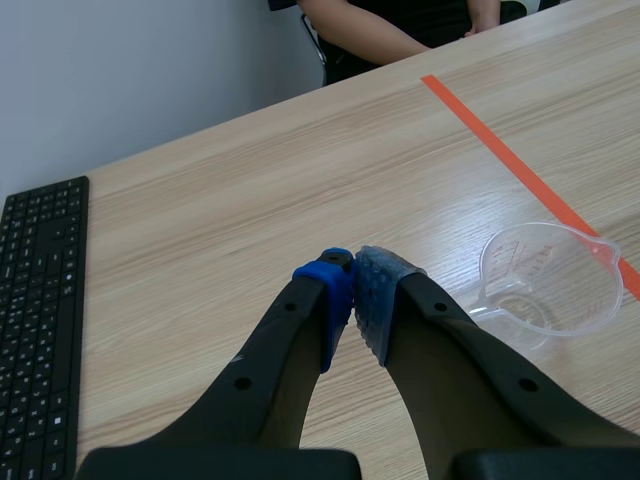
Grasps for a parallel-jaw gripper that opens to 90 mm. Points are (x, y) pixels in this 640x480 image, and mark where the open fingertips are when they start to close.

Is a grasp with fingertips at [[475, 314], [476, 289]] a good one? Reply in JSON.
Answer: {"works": false, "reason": "too_narrow"}

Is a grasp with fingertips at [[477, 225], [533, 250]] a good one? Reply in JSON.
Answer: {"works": false, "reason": "finger_hits_object"}

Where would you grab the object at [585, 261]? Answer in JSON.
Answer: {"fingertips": [[555, 320], [612, 342]]}

